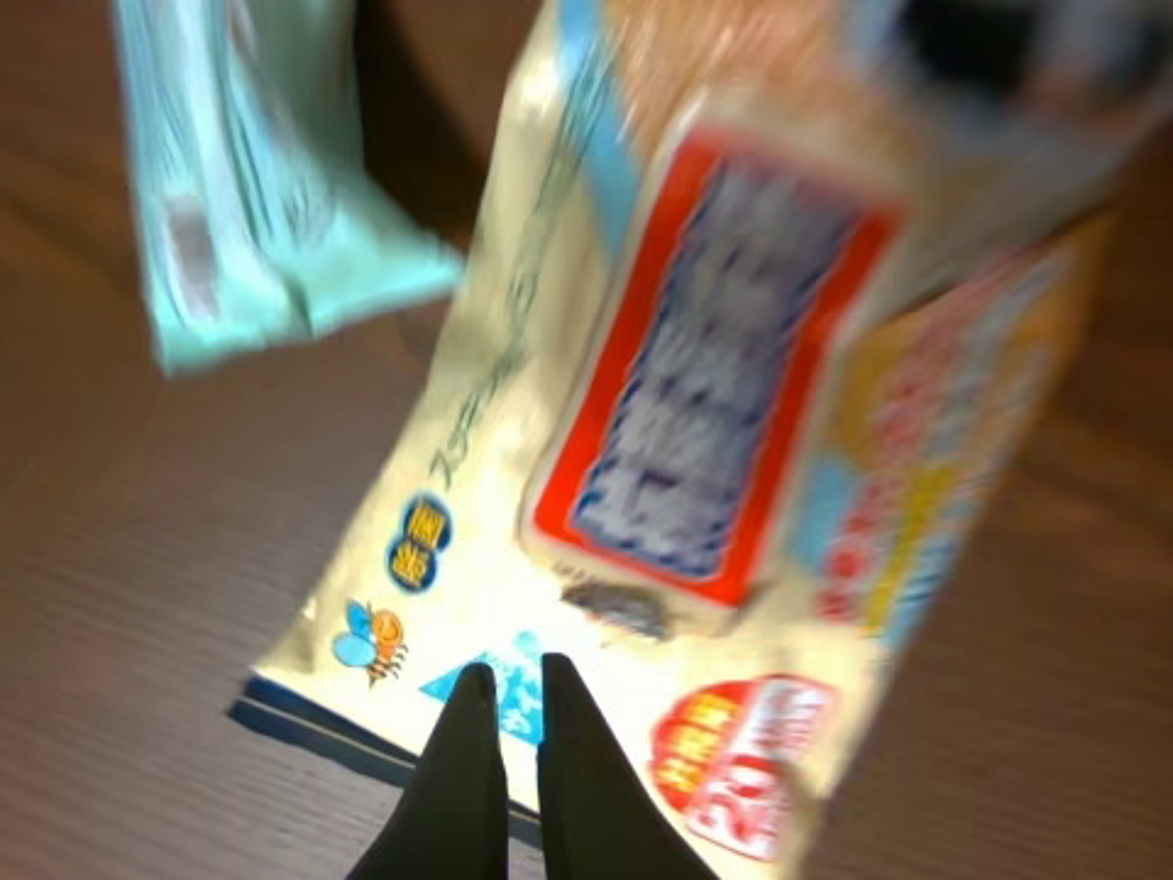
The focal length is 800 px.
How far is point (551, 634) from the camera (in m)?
0.192
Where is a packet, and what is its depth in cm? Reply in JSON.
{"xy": [284, 248], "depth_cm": 16.1}
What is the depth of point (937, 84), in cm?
16.9
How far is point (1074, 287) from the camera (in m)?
0.174
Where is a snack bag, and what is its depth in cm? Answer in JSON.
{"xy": [761, 331], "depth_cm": 16.8}
